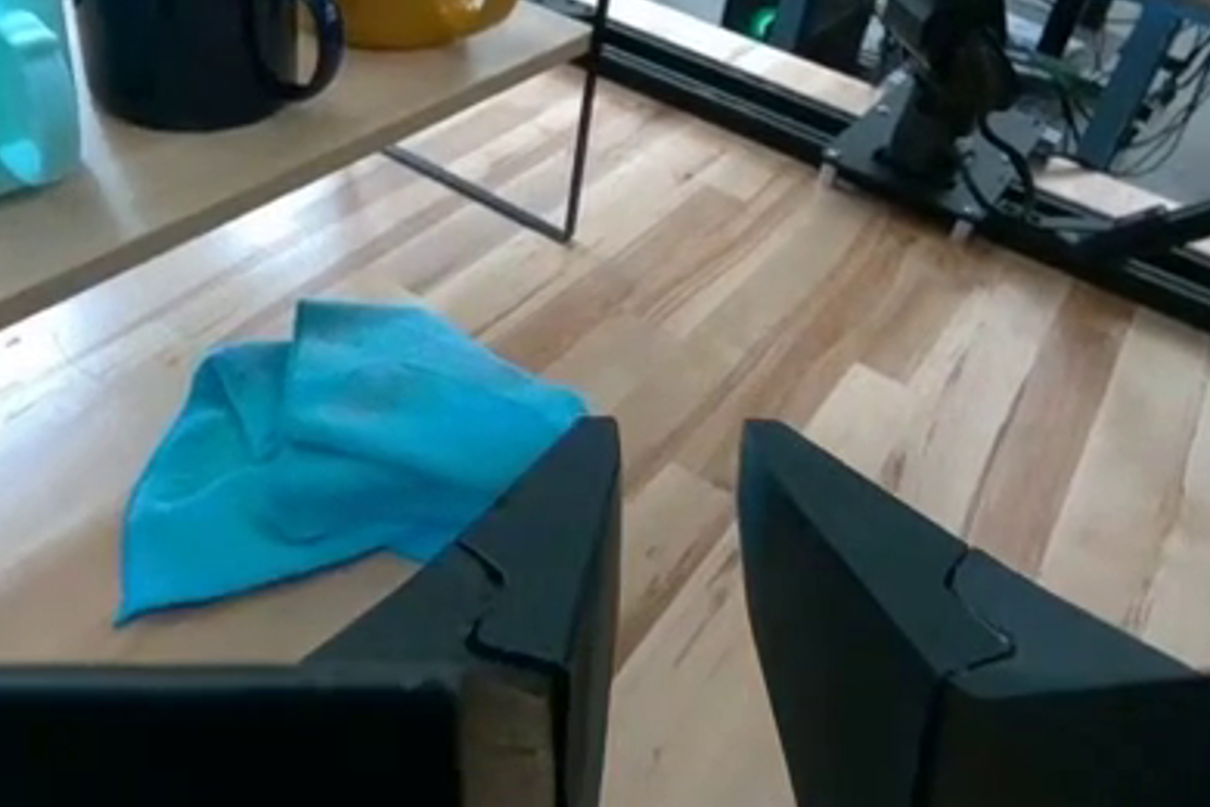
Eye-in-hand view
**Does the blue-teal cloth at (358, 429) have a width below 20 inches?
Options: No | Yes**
Yes

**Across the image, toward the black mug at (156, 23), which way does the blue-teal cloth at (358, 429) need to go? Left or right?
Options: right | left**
left

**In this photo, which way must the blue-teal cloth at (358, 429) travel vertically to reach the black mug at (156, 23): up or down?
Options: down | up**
up

